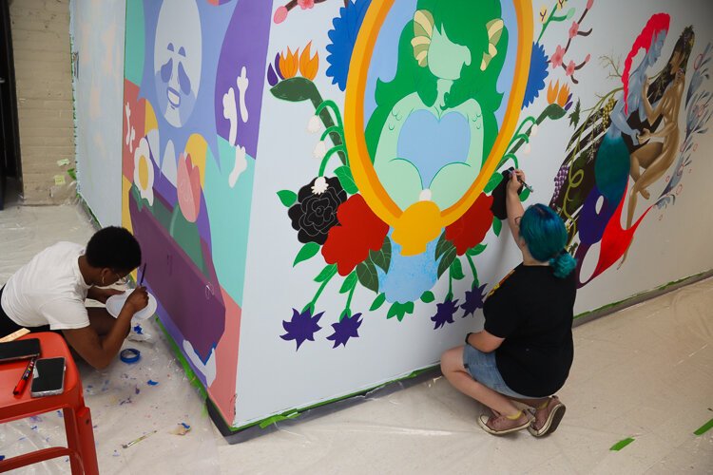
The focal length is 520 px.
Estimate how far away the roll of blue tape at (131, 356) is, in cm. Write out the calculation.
Edges: (119, 356), (140, 356)
Real size across the line of sight ≈ 9.6 cm
Apparent size = 140 - 119 = 21 px
Depth = focal length * real size / apparent size = 520 * 9.6 / 21 = 237.7 cm
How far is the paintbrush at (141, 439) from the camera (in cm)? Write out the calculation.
Edges: (122, 448), (157, 430)
Real size across the line of sight ≈ 13.9 cm
Apparent size = sqrt((157 - 122)^2 + (448 - 430)^2) = 39 px
Depth = focal length * real size / apparent size = 520 * 13.9 / 39 = 185.3 cm
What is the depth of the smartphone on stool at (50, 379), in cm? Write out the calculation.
Edges: (48, 357), (48, 396)
Real size across the line of sight ≈ 9.1 cm
Apparent size = 396 - 357 = 39 px
Depth = focal length * real size / apparent size = 520 * 9.1 / 39 = 121.3 cm
